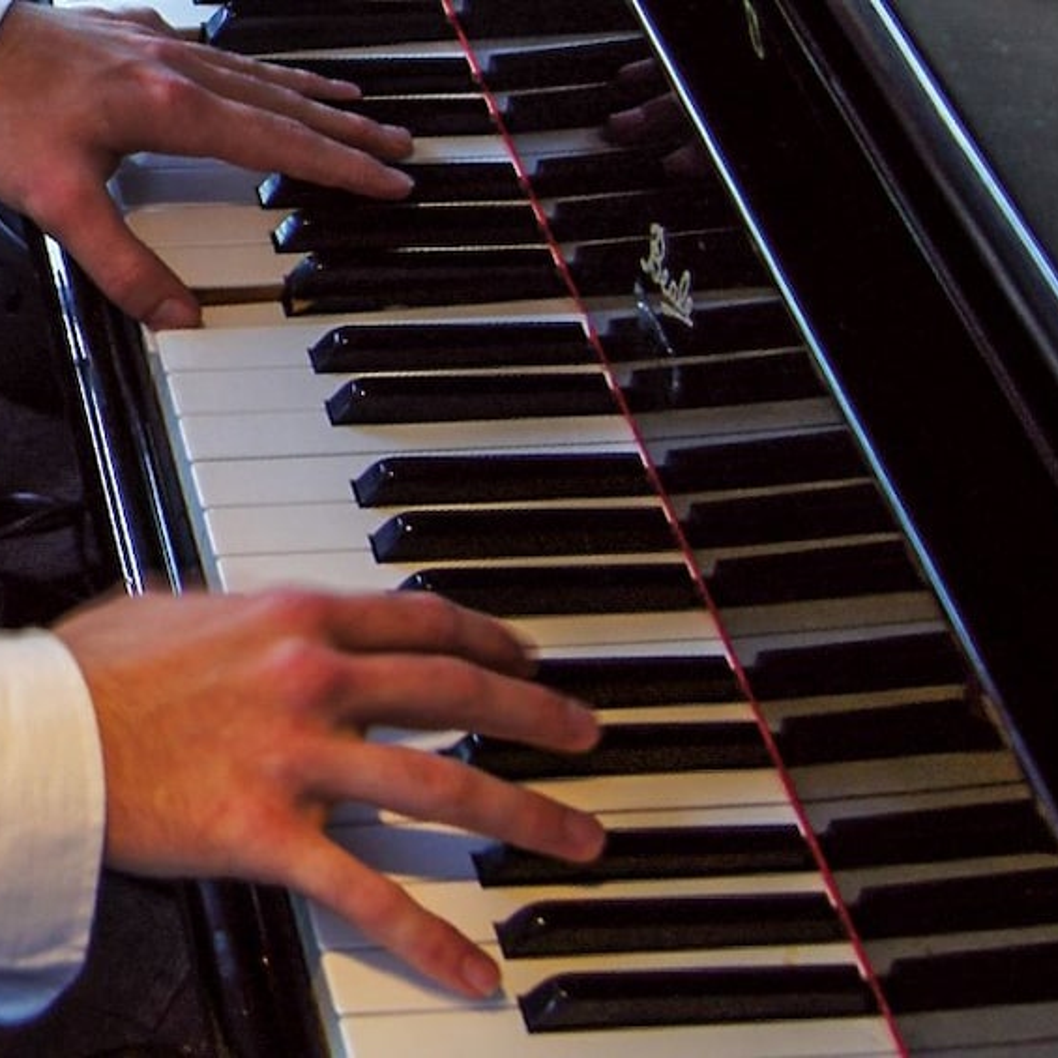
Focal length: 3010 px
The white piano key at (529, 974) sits 82cm from the camera.
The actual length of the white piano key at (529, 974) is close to 14cm.
